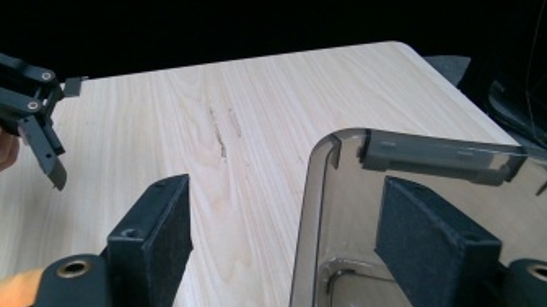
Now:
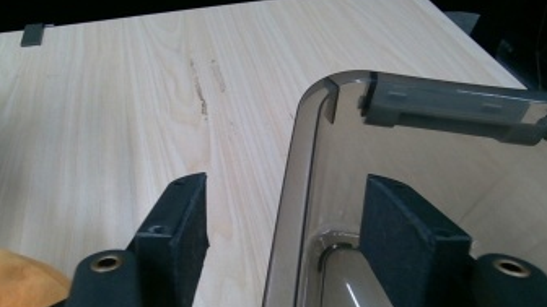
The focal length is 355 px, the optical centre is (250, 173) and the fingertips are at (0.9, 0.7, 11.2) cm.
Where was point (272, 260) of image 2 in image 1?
[295, 276]
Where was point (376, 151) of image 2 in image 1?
[374, 190]
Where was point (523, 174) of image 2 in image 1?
[495, 208]
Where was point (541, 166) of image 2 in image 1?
[507, 202]
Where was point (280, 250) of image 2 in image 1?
[301, 265]
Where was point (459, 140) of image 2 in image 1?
[440, 181]
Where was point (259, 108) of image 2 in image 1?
[272, 151]
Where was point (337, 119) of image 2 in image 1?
[340, 165]
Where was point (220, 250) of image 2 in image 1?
[242, 276]
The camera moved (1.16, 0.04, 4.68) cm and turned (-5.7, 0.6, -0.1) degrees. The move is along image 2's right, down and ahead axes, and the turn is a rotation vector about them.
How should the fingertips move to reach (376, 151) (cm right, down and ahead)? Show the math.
In image 1: (374, 190)
Lens distortion: small
With the camera's turn undone = (374, 190) rotated by (5.7, -0.6, 0.1) degrees = (370, 155)
Disparity in x = 370 - 376 = -6 px, too small to triangulate
Estimated depth ~ 20.8 cm
Right of the camera = (x - centre x) * depth / focal length = (376 - 250) * 20.8 / 355 = 7.4 cm
Down from the camera = (y - centre y) * depth / focal length = (151 - 173) * 20.8 / 355 = -1.3 cm
From the fingertips = (right, down, depth) - fingertips = (7.4, -1.3, 20.8) - (0.9, 0.7, 11.2) = (6.5, -2.0, 9.6) cm
Is that point where the fingertips would close? no
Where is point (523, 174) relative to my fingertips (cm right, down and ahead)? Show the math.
In image 1: (495, 208)
Lens distortion: small
With the camera's turn undone = (495, 208) rotated by (5.7, -0.6, 0.1) degrees = (488, 173)
Disparity in x = 488 - 523 = -35 px
Pixels from centre = 488 - 250 = 238 px
Depth = (focal length * move right - pixels from centre * move ahead) / disparity = (355 * 1.16 - 238 * 4.68) / (-35) = (411.8 - 1113.84) / (-35) = -702.04 / (-35) = 20.1 cm
Right of the camera ~ 15.7 cm
Down from the camera ~ 0.1 cm
From the fingertips = (right, down, depth) - fingertips = (15.7, 0.1, 20.1) - (0.9, 0.7, 11.2) = (14.8, -0.6, 8.9) cm
Is that point where the fingertips would close? no
